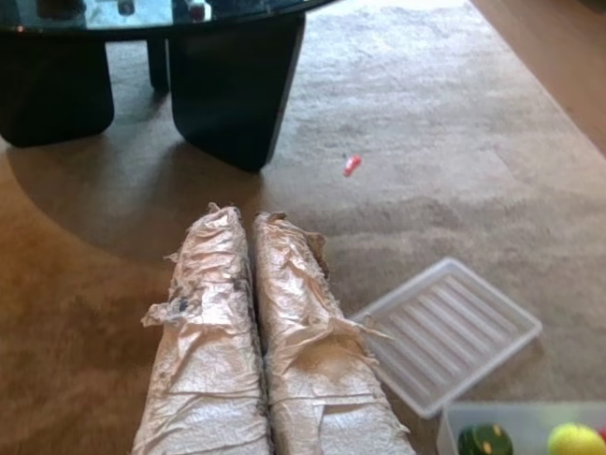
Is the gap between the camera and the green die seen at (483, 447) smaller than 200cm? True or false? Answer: True.
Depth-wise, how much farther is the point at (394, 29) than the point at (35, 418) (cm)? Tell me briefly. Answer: The point at (394, 29) is farther by 97.5cm.
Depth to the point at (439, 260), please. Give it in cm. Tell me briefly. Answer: Maybe 112.4cm.
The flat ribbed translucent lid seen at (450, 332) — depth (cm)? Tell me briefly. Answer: It's 100.4cm away.
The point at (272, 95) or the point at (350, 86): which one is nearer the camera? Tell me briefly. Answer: Closer: the point at (272, 95)
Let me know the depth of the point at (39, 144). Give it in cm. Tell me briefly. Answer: Estimated at 126.4cm.
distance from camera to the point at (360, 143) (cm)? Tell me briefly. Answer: Around 136.5cm.
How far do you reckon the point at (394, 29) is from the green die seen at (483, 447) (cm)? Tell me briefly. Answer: Looks like 127.7cm.
